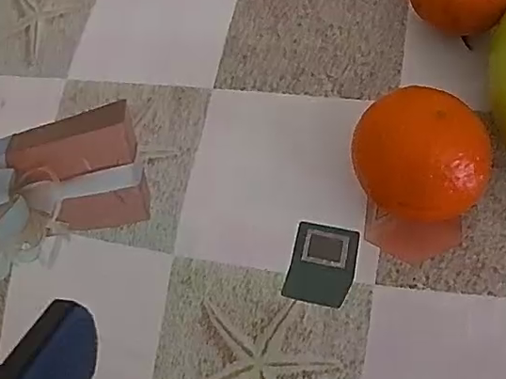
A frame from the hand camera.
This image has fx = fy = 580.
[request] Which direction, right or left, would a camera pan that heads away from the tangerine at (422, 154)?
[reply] left
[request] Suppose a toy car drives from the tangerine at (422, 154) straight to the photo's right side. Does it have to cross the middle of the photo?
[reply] no
